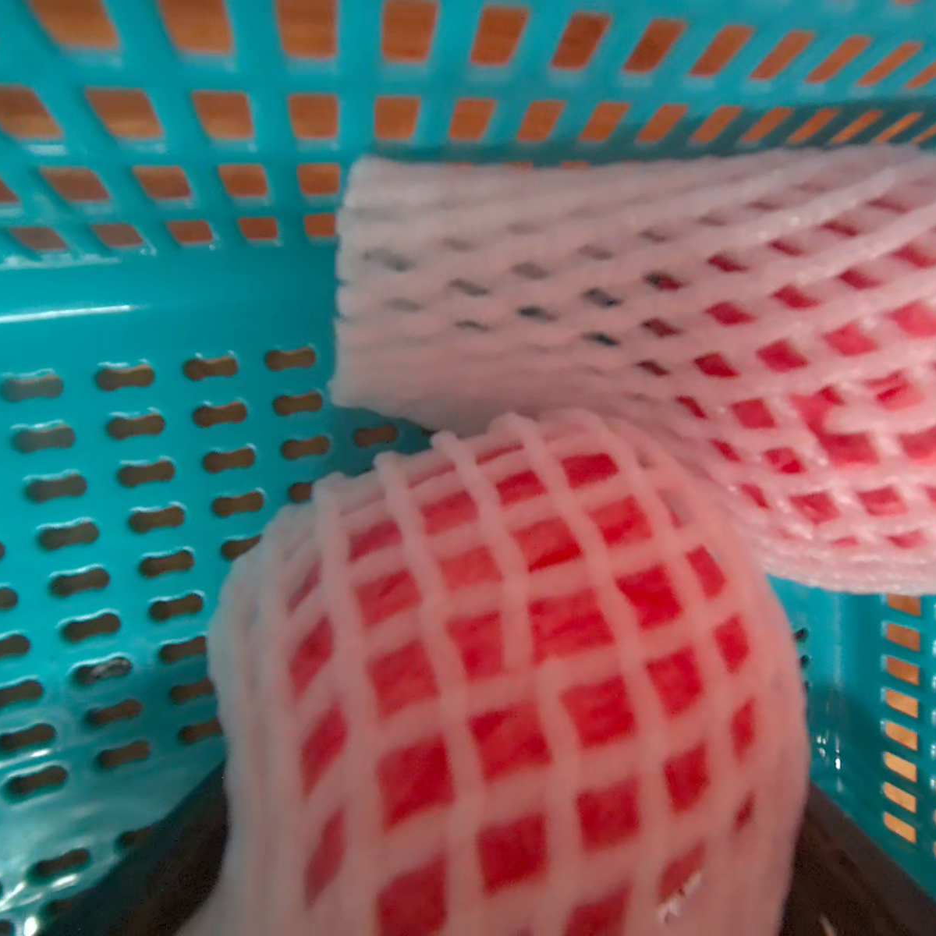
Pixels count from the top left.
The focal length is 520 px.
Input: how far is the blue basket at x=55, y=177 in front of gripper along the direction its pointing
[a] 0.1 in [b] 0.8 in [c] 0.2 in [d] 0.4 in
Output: b
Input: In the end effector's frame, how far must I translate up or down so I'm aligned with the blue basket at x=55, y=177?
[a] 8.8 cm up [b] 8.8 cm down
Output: a
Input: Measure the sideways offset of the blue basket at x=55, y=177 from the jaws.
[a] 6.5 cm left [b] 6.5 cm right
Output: a
